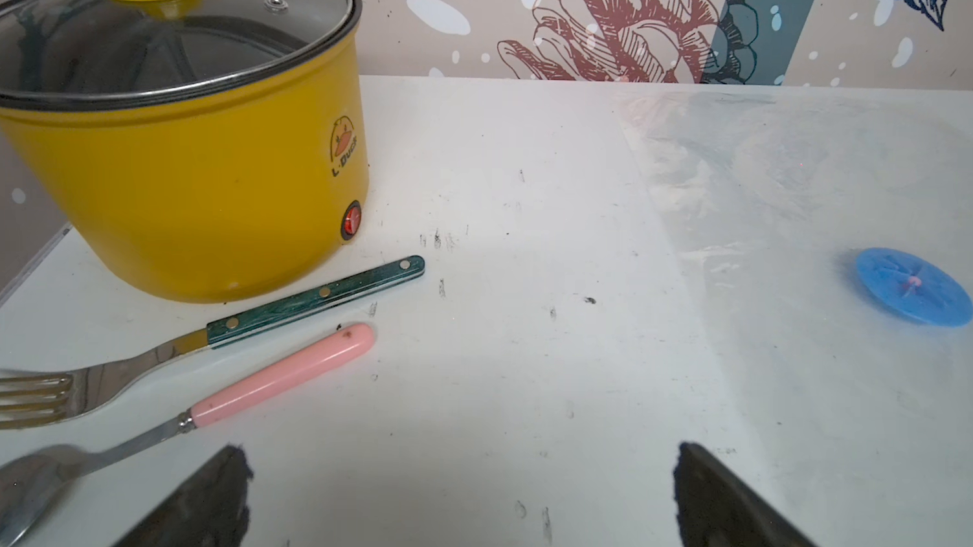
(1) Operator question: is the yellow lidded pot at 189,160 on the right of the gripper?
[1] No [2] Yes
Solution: [1] No
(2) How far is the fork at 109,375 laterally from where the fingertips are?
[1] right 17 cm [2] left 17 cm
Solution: [2] left 17 cm
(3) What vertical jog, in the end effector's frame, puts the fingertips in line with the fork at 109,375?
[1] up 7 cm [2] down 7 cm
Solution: [2] down 7 cm
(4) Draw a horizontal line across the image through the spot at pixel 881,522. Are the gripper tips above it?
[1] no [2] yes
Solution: [2] yes
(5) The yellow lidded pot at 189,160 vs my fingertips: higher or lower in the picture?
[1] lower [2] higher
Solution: [2] higher
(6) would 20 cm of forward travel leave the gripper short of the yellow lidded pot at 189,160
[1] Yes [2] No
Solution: [2] No
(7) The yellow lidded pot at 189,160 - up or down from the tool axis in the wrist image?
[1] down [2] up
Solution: [2] up
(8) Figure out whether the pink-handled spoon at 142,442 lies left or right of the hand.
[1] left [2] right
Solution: [1] left
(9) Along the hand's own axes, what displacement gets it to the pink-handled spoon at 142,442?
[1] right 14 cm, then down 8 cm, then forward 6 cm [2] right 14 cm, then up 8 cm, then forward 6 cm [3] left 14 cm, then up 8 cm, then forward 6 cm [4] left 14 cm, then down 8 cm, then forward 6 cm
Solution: [4] left 14 cm, then down 8 cm, then forward 6 cm
